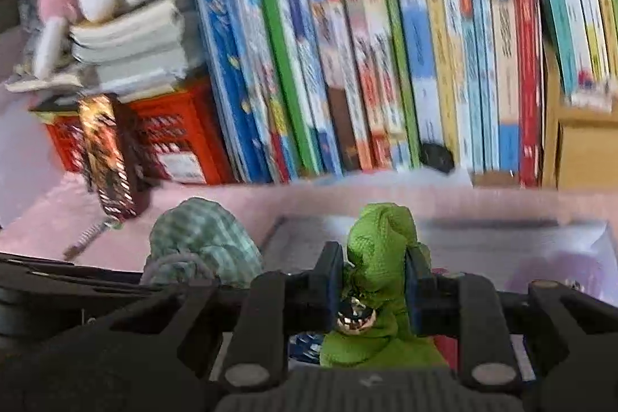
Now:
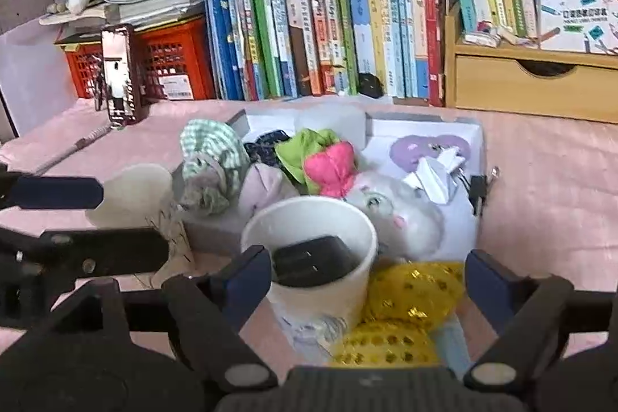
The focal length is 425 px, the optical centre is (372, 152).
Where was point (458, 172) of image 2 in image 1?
hidden
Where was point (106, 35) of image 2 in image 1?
[83, 106]
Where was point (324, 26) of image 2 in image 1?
[374, 85]
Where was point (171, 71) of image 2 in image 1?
[172, 147]
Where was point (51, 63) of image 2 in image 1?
[26, 134]
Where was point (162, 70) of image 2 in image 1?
[161, 146]
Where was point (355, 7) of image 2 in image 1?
[413, 55]
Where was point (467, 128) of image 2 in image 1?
[591, 234]
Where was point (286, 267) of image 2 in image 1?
out of view
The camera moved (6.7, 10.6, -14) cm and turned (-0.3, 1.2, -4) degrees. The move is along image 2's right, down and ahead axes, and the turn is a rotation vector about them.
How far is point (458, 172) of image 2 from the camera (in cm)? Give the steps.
In image 1: hidden, so can't triangulate
Depth by eye ≈ 38.7 cm
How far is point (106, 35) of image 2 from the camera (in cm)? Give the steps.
In image 1: (83, 106)
Lens distortion: too large to triangulate
Depth by eye ≈ 58.0 cm
